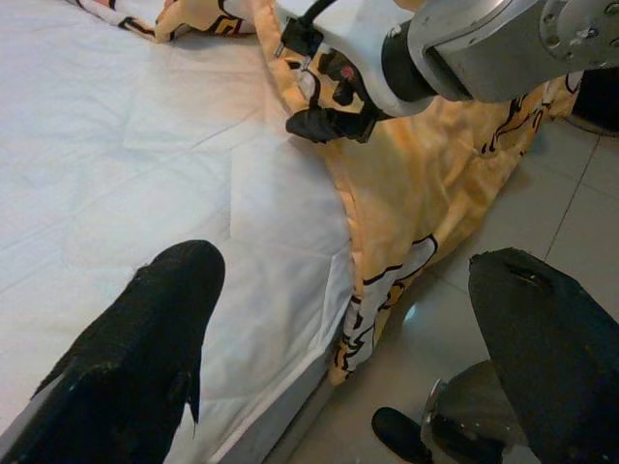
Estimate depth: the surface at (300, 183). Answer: 310 millimeters
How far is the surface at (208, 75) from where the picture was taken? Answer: 368 millimeters
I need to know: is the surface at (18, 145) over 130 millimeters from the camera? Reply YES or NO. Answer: YES
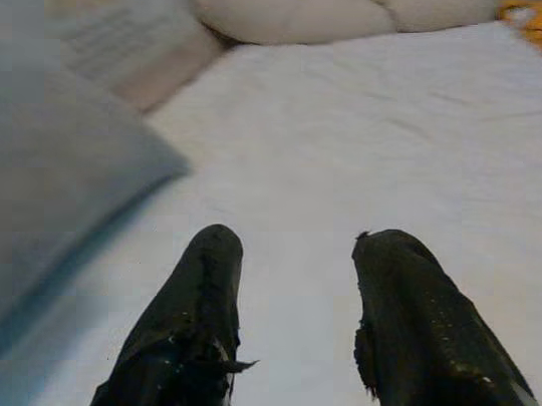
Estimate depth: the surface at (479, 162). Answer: 480 millimeters
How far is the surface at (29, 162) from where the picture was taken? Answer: 344 millimeters
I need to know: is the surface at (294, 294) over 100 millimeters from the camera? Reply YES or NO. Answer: YES
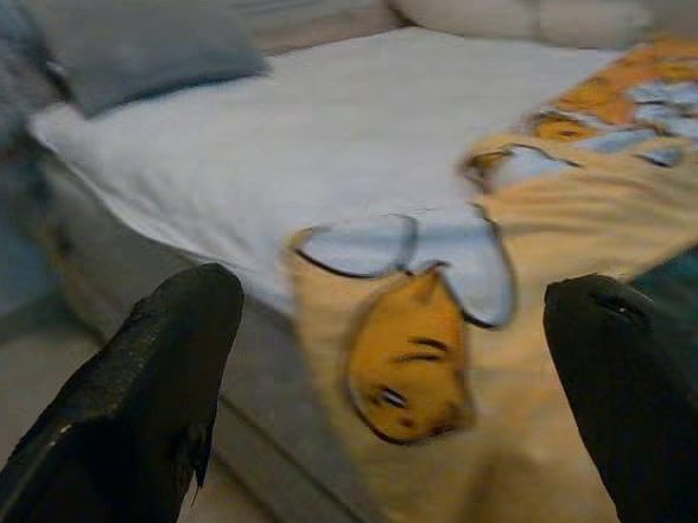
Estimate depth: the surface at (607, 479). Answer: 77 millimeters
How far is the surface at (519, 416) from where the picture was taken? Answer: 341 millimeters
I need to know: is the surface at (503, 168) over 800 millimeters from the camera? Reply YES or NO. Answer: NO
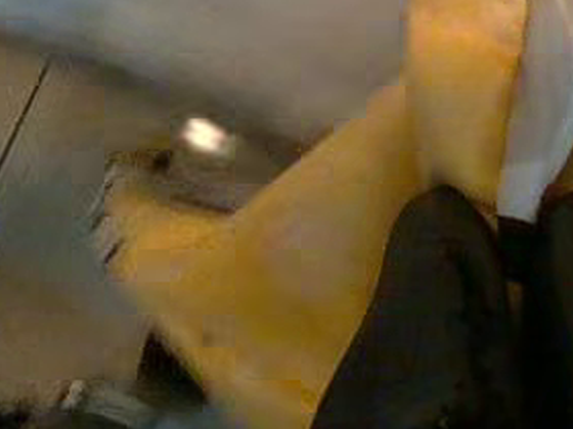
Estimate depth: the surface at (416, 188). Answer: 98 millimeters
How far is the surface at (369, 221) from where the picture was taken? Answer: 106 millimeters
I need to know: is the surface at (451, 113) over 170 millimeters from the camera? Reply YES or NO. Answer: NO
